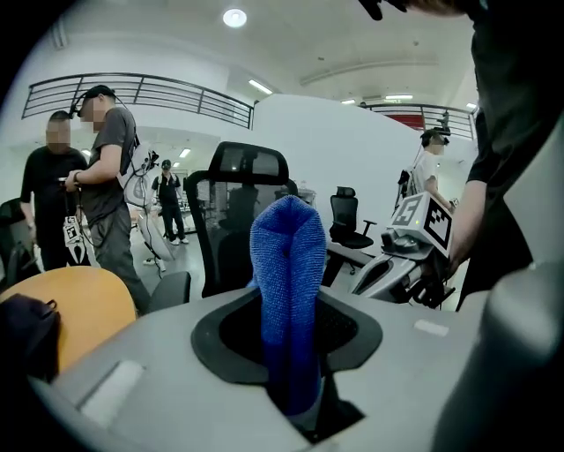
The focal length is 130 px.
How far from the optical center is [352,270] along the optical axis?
5.464 feet

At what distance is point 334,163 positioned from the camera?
208.6 cm

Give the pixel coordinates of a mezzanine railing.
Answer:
(158, 88)

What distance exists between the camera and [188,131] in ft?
7.358

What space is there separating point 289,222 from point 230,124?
157.12 inches

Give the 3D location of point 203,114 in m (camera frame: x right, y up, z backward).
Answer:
(-1.903, 2.531, -2.329)

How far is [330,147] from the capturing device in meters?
2.079

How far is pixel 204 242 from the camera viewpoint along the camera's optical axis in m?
0.484

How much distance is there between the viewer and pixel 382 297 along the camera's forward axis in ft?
0.438

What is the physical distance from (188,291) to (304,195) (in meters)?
1.761

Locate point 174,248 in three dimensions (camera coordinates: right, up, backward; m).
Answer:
(-2.005, -0.480, -2.000)

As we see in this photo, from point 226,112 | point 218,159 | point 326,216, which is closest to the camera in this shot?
point 218,159

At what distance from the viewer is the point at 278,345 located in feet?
0.237

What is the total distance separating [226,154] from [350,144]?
7.046 ft

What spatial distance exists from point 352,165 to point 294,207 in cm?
230.4

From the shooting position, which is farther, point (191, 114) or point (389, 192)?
point (191, 114)

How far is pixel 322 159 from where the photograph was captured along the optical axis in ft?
7.223

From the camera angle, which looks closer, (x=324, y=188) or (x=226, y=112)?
(x=324, y=188)
